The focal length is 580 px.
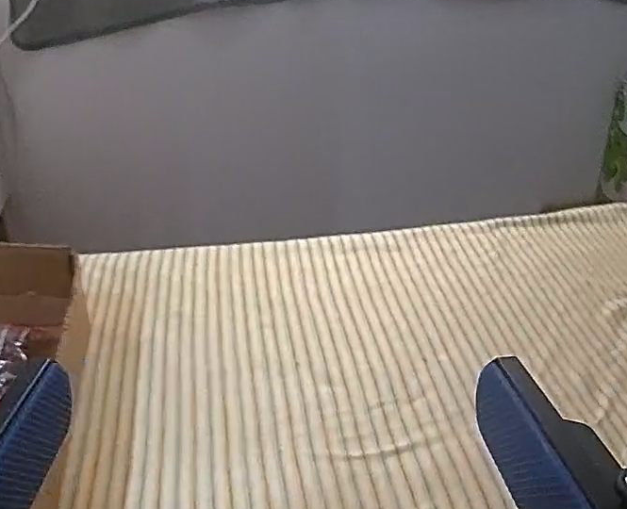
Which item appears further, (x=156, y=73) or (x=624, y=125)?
(x=624, y=125)

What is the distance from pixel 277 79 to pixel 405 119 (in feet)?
0.733

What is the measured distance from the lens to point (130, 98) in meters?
0.800

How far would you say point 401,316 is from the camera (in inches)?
16.19

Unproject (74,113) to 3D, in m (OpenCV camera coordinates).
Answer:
(-0.354, -0.206, 0.790)

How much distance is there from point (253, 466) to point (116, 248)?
70.5cm

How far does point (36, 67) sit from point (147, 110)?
0.181 m

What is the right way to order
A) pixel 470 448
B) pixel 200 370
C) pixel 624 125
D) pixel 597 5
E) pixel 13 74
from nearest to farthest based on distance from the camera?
pixel 470 448 < pixel 200 370 < pixel 13 74 < pixel 597 5 < pixel 624 125

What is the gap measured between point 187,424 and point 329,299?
0.149 metres

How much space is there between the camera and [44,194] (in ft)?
2.778

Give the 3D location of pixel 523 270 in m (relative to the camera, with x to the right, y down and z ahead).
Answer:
(0.174, 0.015, 0.460)

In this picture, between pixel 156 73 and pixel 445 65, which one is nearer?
pixel 156 73

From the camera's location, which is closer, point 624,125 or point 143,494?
point 143,494

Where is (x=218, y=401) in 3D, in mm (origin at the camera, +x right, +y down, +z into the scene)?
(-56, 88, 337)

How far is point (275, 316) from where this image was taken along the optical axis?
40.6cm

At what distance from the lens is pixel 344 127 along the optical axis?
0.902 meters

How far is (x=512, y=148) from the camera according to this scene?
0.995m

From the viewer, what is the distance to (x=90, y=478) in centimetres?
27.9

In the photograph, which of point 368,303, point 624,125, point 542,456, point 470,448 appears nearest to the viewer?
point 542,456

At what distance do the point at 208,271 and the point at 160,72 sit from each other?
1.513 feet

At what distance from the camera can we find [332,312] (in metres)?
0.413

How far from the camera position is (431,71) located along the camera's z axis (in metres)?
0.881

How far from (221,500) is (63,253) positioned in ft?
0.595
